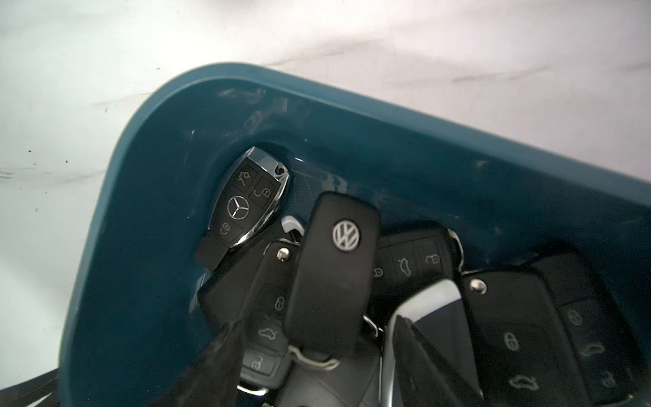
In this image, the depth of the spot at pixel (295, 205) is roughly 139 mm.
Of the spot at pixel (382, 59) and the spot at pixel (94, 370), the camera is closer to the spot at pixel (94, 370).
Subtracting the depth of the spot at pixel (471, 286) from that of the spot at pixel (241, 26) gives 50 mm.
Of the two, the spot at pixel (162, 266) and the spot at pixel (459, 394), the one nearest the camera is the spot at pixel (459, 394).
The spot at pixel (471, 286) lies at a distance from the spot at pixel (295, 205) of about 96 mm.
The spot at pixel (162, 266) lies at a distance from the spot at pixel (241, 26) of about 146 mm.
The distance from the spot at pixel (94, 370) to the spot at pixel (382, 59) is 201 mm.
